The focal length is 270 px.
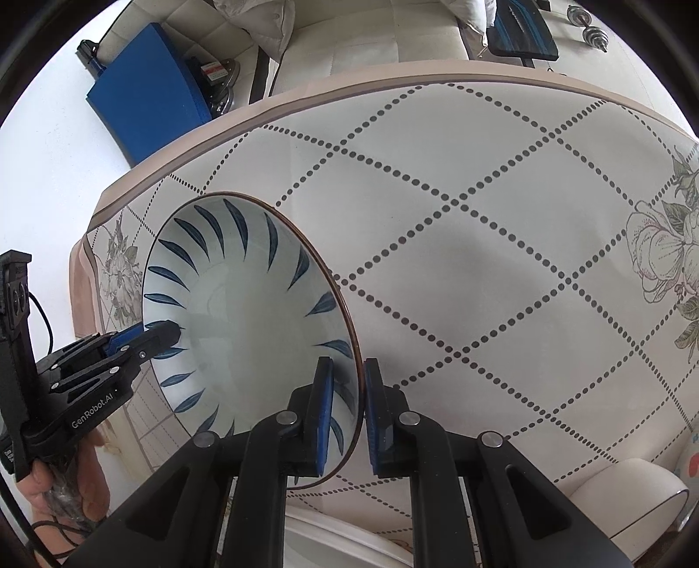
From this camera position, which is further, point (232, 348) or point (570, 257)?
point (232, 348)

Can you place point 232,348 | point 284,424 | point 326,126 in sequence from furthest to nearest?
point 232,348 > point 326,126 > point 284,424

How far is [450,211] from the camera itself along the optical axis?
10.4 centimetres

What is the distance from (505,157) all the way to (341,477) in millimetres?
201

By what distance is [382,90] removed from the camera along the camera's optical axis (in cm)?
10.4

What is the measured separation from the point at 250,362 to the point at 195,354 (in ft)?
0.19

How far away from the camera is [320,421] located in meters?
0.08

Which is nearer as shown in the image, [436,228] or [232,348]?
[436,228]

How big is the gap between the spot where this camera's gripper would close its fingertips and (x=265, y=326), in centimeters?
5.5

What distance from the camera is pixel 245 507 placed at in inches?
1.67

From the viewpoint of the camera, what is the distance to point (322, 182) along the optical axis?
4.86 inches

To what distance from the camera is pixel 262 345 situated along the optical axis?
0.500 feet

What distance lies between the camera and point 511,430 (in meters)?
0.10

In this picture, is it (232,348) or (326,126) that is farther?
(232,348)

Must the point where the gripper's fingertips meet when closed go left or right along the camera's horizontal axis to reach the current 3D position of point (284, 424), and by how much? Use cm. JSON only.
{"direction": "left", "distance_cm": 2.0}

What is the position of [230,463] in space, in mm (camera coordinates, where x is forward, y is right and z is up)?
(63, -34, -49)

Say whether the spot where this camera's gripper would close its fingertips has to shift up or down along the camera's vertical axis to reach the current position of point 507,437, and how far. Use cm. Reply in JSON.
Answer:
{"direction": "down", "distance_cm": 3.5}

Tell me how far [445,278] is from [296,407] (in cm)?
7.8

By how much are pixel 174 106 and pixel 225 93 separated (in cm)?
13.7

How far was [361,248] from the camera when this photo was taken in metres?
0.12

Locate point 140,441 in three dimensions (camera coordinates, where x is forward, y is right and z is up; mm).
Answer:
(314, -357, -250)

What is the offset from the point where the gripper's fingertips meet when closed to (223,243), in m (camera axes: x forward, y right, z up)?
(0.011, -0.071, 0.067)

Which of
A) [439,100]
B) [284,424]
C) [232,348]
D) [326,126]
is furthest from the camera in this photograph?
[232,348]

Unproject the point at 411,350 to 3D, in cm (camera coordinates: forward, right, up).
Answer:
(12.0, 3.0, -2.5)

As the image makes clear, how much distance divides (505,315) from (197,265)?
0.17 m

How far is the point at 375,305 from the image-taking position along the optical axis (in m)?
0.12

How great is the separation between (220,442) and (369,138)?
136mm
